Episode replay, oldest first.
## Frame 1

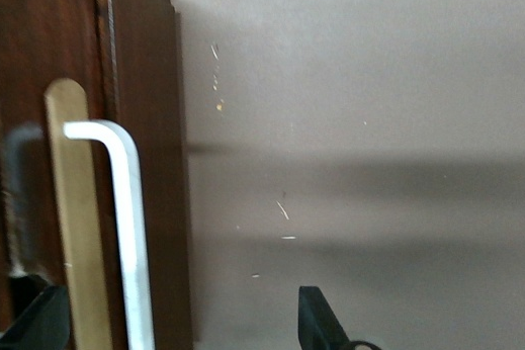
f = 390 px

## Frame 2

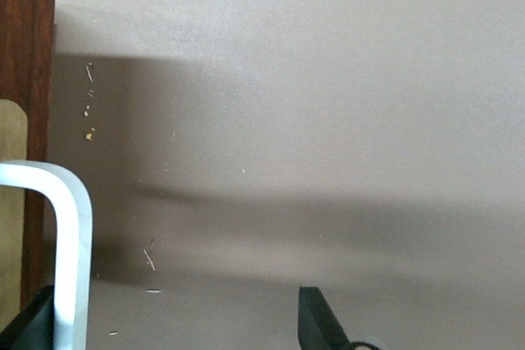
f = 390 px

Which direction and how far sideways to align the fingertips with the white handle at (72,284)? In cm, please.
3.7 cm left
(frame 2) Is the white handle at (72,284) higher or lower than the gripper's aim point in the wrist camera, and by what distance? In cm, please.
1.7 cm up
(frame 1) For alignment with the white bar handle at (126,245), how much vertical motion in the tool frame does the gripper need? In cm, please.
1.4 cm up
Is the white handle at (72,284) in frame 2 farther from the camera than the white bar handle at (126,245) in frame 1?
no
